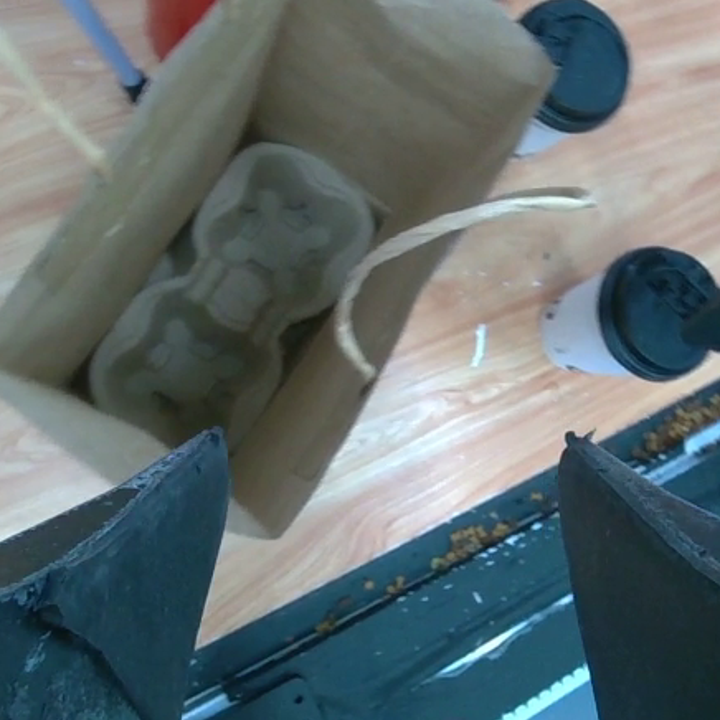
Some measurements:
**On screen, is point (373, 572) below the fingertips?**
Yes.

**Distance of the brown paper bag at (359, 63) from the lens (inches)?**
Approximately 13.5 in.

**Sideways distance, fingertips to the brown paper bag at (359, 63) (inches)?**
Roughly 0.7 in to the left.

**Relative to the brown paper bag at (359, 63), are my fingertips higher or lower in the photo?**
The fingertips are lower in the photo.

